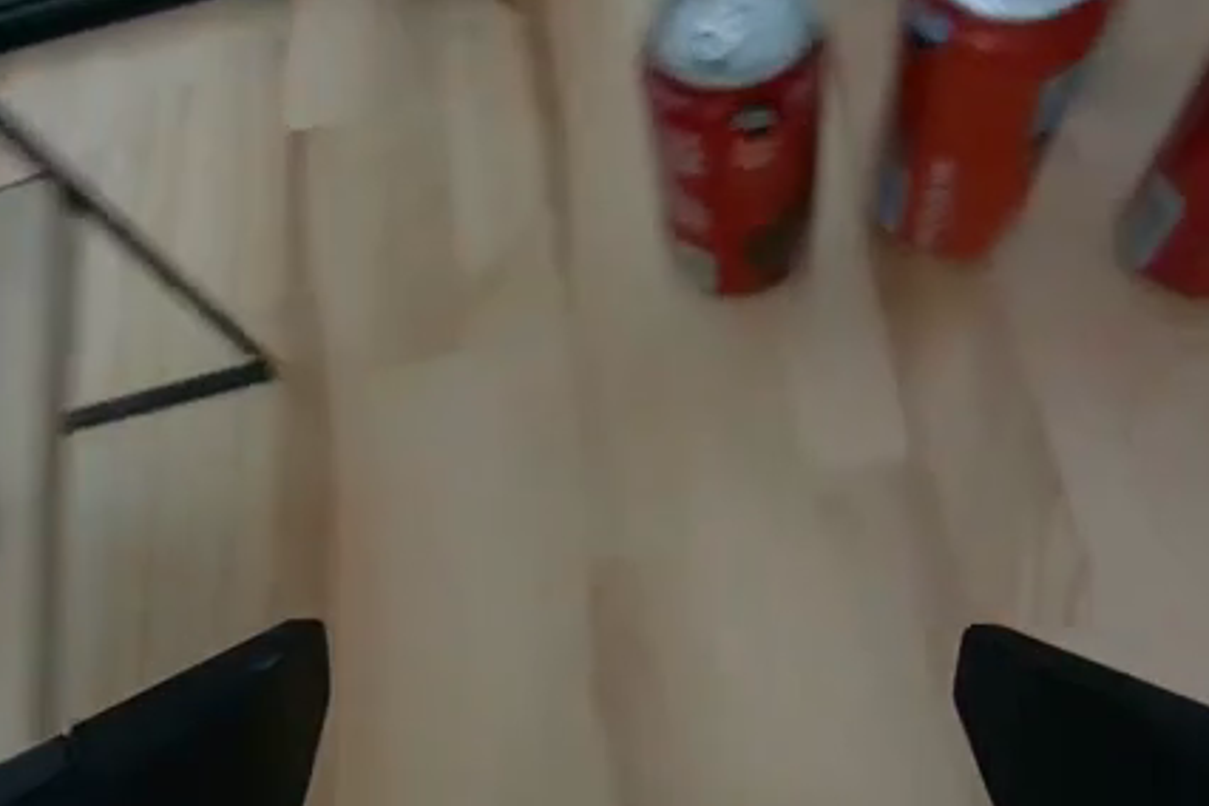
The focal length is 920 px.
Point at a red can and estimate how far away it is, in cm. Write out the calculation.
Pixel: (1000, 46)
Edge pixels: (896, 105), (1056, 129)
Size in pixels = √((1056 - 896)² + (129 - 105)²) = 162 px
Real size ≈ 5.4 cm
Depth = focal length × real size / size in pixels = 920 × 5.4 / 162 = 30.7 cm
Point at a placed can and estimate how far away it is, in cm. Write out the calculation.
Pixel: (736, 38)
Edge pixels: (657, 143), (818, 143)
Size in pixels = 818 - 657 = 161 px
Real size ≈ 5.6 cm
Depth = focal length × real size / size in pixels = 920 × 5.6 / 161 = 32.0 cm
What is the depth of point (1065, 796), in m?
0.088
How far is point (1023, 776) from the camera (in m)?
0.094
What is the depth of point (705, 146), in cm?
31.4
